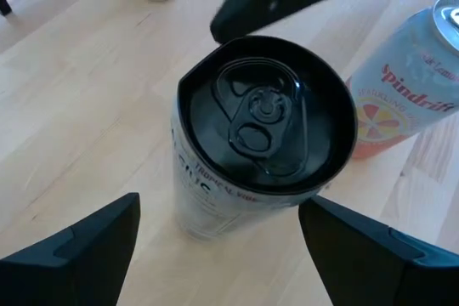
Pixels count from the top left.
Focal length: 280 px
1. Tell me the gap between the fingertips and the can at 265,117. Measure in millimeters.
40 mm away.
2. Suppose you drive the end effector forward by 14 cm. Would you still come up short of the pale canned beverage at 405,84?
no
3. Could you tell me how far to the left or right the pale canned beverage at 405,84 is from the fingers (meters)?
It comes to 0.121 m to the right.
